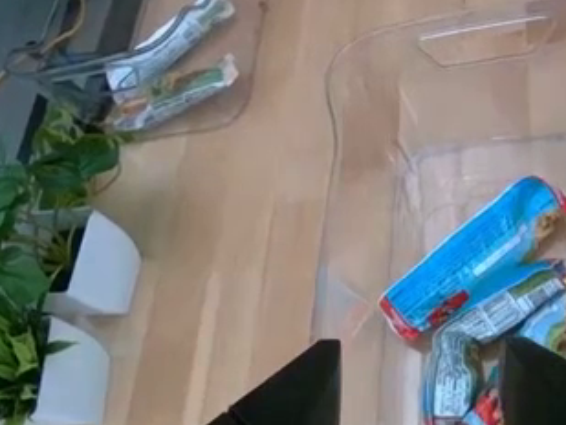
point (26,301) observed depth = 37.3 centimeters
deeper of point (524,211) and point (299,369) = point (524,211)
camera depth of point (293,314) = 40.4 centimeters
